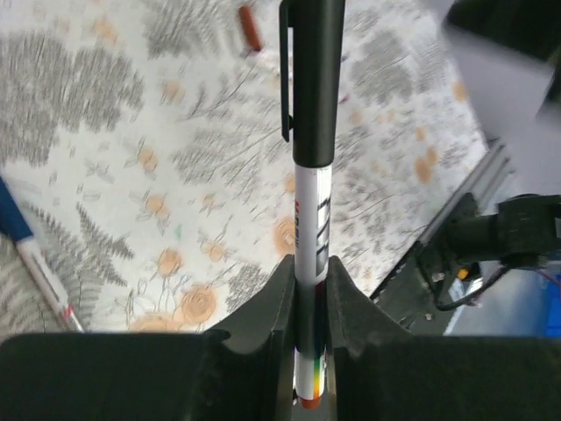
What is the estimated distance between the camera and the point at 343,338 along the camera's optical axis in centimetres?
7.0

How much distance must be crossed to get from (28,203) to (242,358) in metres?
0.248

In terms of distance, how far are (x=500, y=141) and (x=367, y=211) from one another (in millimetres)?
447

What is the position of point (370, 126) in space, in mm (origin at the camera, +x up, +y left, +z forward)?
(103, -111, 455)

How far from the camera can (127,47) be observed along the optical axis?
29.3cm

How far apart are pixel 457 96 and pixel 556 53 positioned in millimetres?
525

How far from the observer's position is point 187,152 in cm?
30.8

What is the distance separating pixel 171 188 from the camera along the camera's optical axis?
29.5cm

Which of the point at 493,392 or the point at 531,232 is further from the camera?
the point at 531,232

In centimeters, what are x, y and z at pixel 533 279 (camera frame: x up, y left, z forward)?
(-13.6, -50.0, 69.5)

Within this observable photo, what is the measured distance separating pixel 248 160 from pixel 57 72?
5.89 inches

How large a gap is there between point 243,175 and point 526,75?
0.586 meters

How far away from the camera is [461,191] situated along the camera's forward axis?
57.1cm

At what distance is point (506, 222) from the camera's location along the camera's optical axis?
1.431ft

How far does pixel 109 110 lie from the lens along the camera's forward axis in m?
0.278

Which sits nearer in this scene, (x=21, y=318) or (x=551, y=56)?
(x=551, y=56)

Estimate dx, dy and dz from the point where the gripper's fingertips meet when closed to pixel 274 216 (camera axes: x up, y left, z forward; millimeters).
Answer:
(16, 17, 199)

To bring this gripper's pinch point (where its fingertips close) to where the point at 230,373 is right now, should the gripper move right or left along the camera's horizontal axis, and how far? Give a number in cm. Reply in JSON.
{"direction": "left", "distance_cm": 1.8}

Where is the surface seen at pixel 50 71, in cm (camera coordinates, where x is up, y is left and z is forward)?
(9.0, 14.9, 26.0)

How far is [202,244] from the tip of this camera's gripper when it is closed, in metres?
0.170

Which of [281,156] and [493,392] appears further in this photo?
[281,156]

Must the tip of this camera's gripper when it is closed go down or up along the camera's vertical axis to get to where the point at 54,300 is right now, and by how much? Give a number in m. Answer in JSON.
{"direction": "down", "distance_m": 0.032}

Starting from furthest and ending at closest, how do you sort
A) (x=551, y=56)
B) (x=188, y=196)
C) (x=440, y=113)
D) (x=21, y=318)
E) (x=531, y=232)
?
(x=440, y=113)
(x=531, y=232)
(x=188, y=196)
(x=21, y=318)
(x=551, y=56)

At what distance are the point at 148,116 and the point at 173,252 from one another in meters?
0.104

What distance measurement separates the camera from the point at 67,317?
9.24 inches

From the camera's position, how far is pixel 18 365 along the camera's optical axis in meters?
0.035

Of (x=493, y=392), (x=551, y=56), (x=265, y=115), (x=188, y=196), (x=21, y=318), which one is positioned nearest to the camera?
(x=493, y=392)
